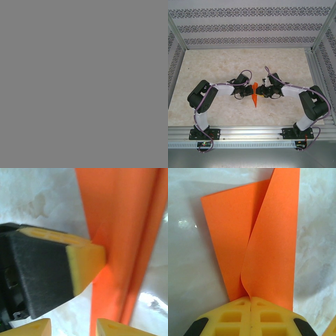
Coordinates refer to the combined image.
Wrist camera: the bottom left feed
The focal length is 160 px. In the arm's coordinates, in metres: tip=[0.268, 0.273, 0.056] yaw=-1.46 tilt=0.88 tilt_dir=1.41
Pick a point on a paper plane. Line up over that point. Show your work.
Paper plane: pixel (125, 240)
Where the gripper would land: (117, 302)
Offset right in the picture ~ 0.004 m
Offset up in the picture ~ 0.049 m
Picture right, in the arm's axes = (cos(yaw), sin(yaw)) = (cos(-1.46), sin(-1.46)) = (0.111, -0.994)
Picture up, in the arm's axes = (-sin(yaw), cos(yaw)) = (0.994, 0.111)
Move = offset right * picture right + offset up * picture up = 0.004 * (0.111, -0.994) + 0.049 * (0.994, 0.111) = (0.049, 0.001) m
Goal = tip + move = (0.268, 0.273) + (0.049, 0.001) = (0.317, 0.274) m
Distance to move = sqrt(0.049**2 + 0.001**2) = 0.049 m
Lined up already (within 0.02 m)? 0.049 >= 0.02, so no
